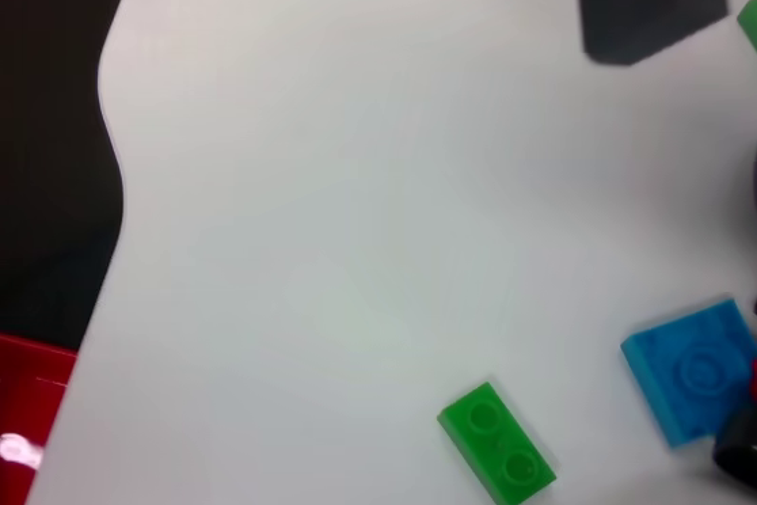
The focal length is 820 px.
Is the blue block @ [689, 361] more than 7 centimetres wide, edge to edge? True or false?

false

